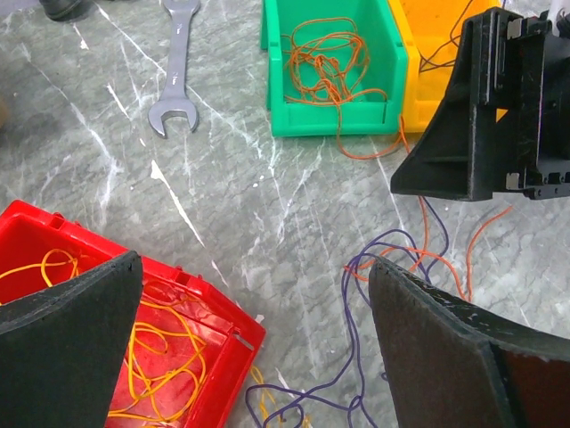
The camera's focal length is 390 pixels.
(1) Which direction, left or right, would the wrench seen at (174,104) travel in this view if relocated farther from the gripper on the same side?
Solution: left
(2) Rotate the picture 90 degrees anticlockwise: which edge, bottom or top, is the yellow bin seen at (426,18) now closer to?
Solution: top
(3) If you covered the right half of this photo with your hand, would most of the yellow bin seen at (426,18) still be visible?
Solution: no
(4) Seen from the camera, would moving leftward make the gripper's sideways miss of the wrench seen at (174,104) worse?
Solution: no
